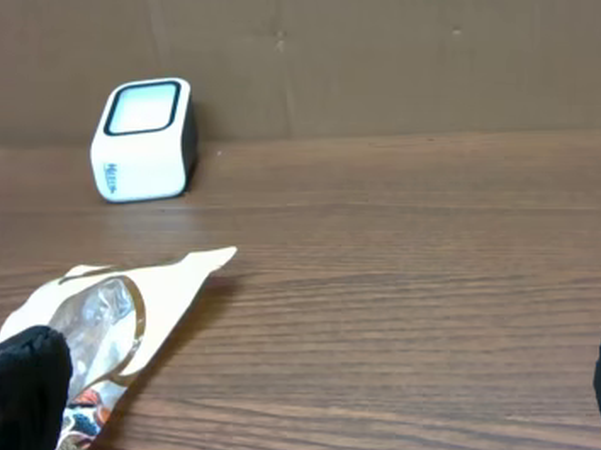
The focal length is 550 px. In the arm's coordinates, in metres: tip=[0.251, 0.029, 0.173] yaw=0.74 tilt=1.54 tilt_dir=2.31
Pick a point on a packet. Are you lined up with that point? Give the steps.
Packet: pixel (112, 308)
Going straight down, the gripper lands: below the picture
Gap right in the picture ≈ -0.152 m
Gap up in the picture ≈ 0.191 m
Picture right, in the arm's axes = (cos(yaw), sin(yaw)) = (cos(0.74), sin(0.74)) = (0.738, 0.674)
Picture up, in the arm's axes = (-sin(yaw), cos(yaw)) = (-0.674, 0.738)
Move = gap right × picture right + gap up × picture up = -0.152 × (0.738, 0.674) + 0.191 × (-0.674, 0.738) = (-0.241, 0.039) m
Goal = tip + move = (0.251, 0.029) + (-0.241, 0.039) = (0.010, 0.068) m
Length of the move = √((-0.241)² + 0.039²) = 0.244 m
Lined up (within 0.02 m)? 0.244 ≥ 0.02, so no
